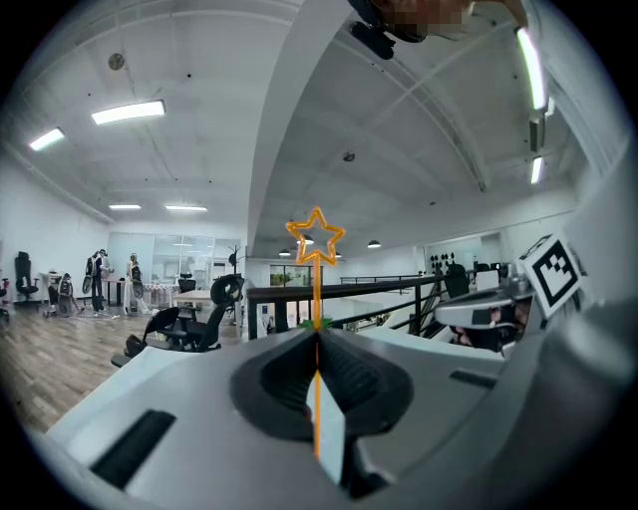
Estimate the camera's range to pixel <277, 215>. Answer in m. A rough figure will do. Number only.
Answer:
5.27
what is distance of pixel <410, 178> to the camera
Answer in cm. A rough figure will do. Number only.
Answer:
337
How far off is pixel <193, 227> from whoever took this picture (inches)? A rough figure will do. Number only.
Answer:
152
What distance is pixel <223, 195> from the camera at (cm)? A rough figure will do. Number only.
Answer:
395
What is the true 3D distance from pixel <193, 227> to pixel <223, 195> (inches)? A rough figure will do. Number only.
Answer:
55
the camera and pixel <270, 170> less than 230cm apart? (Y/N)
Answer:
Y
